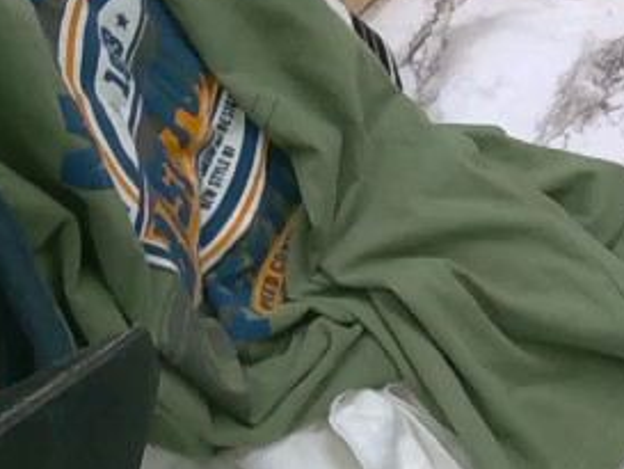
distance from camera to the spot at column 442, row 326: 389 mm
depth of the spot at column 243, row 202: 414 mm
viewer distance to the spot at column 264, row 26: 423 mm
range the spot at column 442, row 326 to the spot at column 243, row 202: 106 mm
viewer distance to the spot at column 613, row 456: 390 mm
